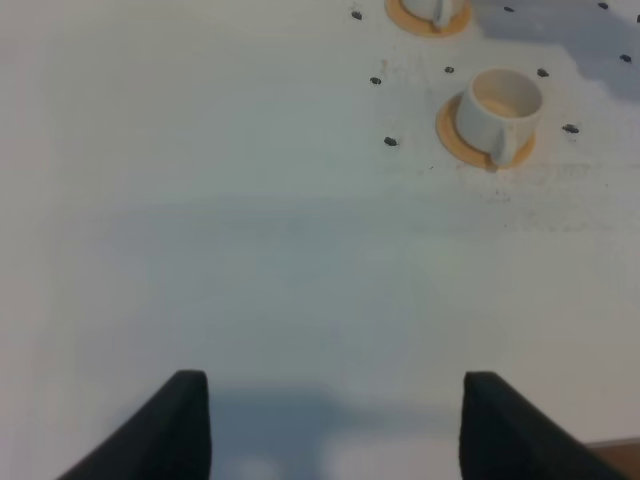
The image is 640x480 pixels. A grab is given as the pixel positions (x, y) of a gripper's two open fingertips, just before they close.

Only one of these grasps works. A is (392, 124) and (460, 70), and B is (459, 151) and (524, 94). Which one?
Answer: B

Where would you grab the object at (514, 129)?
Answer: [[450, 91], [538, 160]]

